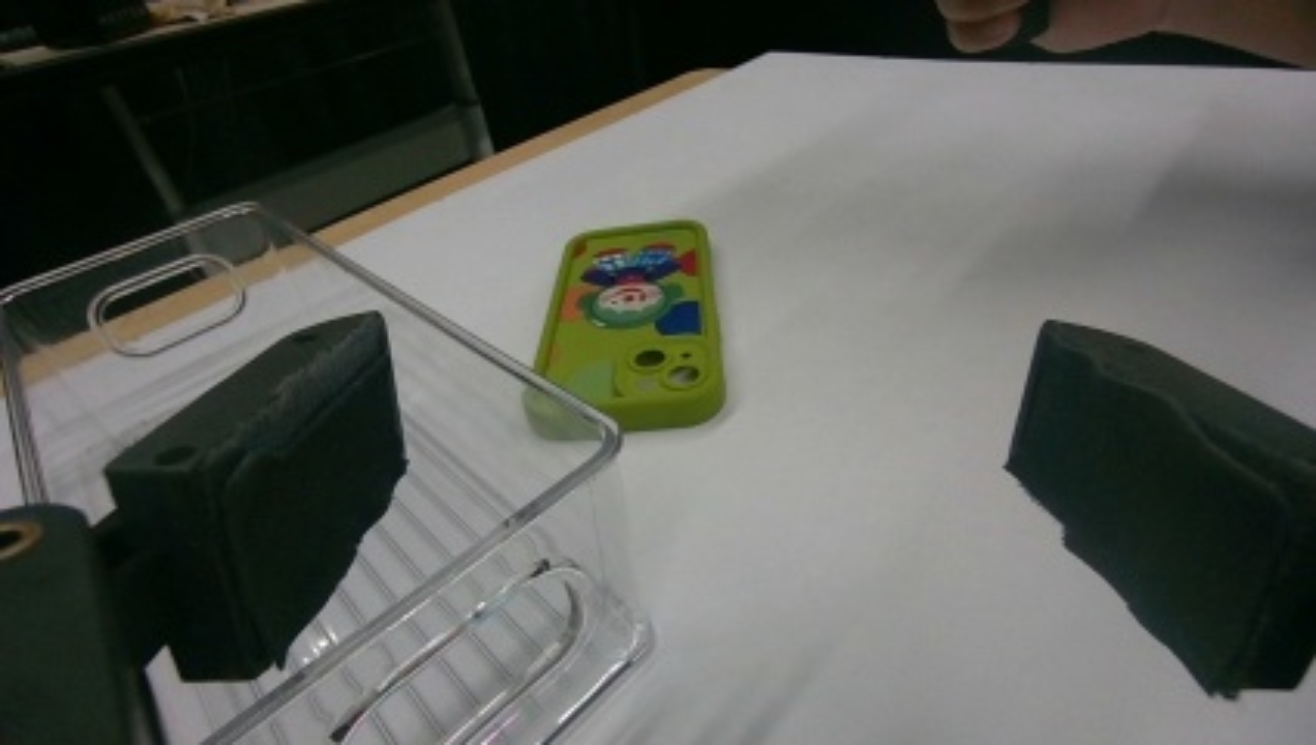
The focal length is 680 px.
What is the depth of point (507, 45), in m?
2.293
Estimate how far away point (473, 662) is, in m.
0.182
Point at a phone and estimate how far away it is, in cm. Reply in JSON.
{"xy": [631, 333], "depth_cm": 28.5}
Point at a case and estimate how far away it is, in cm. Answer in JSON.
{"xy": [504, 550], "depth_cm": 12.3}
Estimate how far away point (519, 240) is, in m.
0.402
